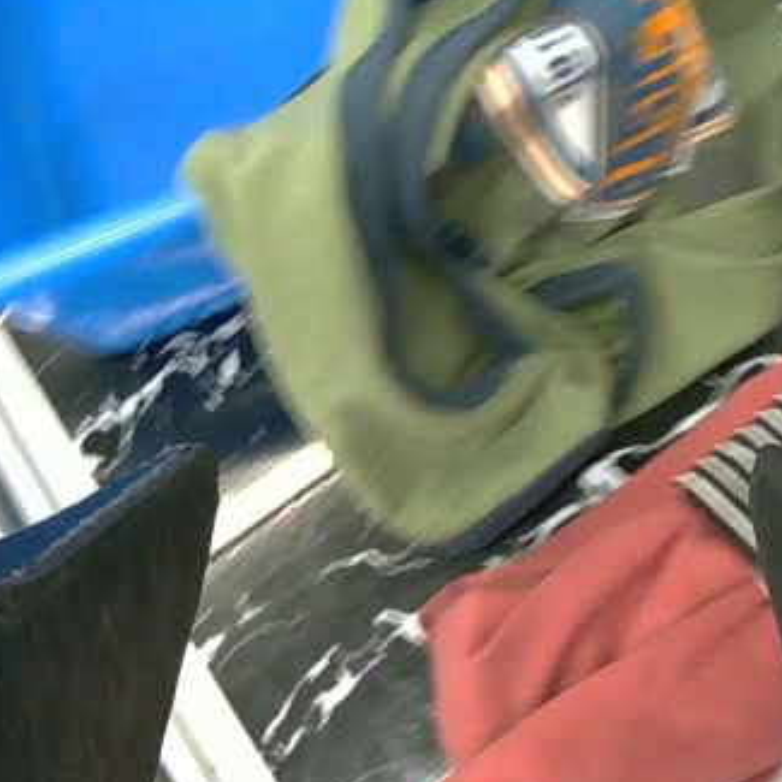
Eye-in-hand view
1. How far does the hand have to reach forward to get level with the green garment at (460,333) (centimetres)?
15.9 centimetres.
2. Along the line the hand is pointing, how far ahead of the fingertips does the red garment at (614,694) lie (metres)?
0.035 metres.
